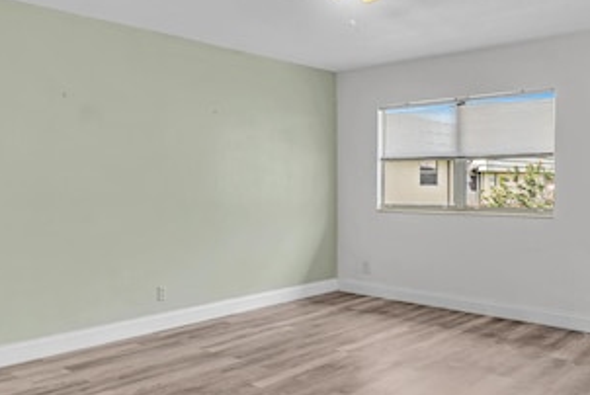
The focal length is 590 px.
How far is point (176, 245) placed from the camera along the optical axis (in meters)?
5.16

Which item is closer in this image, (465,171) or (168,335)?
(168,335)

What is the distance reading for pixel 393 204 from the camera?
6.48 meters

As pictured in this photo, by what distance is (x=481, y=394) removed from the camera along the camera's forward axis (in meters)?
3.50

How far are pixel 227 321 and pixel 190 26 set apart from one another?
2587 millimetres

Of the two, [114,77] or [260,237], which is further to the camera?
[260,237]

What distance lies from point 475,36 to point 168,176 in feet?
9.54

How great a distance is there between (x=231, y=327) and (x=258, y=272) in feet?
3.03

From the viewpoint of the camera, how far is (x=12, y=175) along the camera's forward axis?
414 cm

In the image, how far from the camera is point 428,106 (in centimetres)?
613

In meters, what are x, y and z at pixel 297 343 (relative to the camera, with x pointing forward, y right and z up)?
(4.62, 0.02, -1.16)

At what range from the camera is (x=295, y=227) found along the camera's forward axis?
6.34 m

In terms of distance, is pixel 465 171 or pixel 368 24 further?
pixel 465 171

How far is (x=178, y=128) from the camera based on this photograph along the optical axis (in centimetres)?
520

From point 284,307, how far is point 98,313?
77.4 inches

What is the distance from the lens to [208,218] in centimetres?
544

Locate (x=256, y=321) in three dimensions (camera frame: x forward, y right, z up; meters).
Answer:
(5.32, -0.35, -1.14)

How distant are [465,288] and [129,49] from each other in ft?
12.5

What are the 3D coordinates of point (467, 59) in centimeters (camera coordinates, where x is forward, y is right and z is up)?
(569, 166, 132)

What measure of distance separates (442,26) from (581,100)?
4.54 feet

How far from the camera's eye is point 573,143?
199 inches
